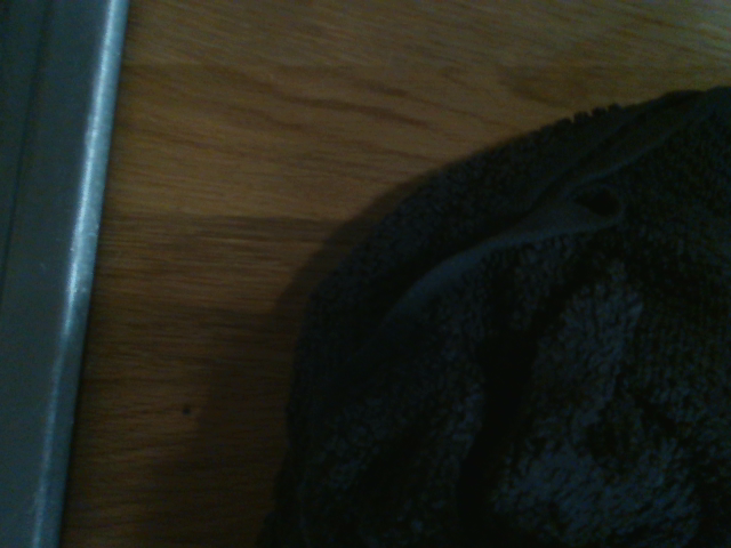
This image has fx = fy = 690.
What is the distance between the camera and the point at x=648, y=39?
230 millimetres

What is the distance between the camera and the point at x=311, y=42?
228 millimetres

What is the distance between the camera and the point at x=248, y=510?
214 millimetres

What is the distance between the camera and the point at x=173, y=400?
218 millimetres

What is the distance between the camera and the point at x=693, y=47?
230 millimetres

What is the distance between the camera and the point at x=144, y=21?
235 millimetres

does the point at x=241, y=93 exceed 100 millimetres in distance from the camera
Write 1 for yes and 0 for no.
1

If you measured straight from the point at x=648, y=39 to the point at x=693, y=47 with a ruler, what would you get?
15 millimetres

